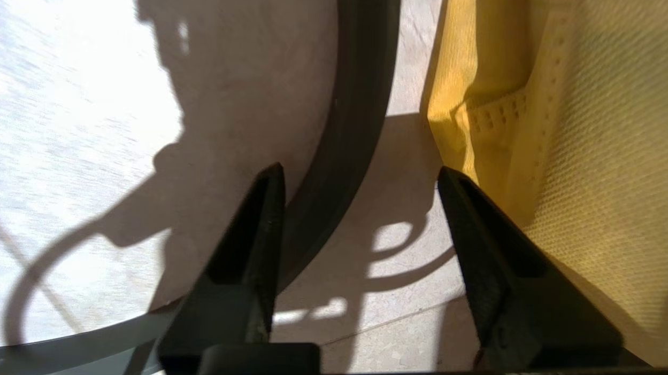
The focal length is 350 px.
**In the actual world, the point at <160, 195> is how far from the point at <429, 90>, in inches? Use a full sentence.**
The distance of the point at <160, 195> from the point at <429, 90> is about 4.5 inches.

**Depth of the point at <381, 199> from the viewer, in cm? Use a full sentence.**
The camera is separated from the point at <381, 199> by 16.4 centimeters.

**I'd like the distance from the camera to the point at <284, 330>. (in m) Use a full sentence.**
The z-distance from the camera to the point at <284, 330> is 0.186 meters.

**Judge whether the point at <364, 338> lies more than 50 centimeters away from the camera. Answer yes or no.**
no

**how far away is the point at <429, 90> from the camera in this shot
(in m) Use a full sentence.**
The distance from the camera to the point at <429, 90> is 0.144 meters.

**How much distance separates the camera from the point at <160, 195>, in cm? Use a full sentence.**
The point at <160, 195> sits 13.2 centimeters from the camera.

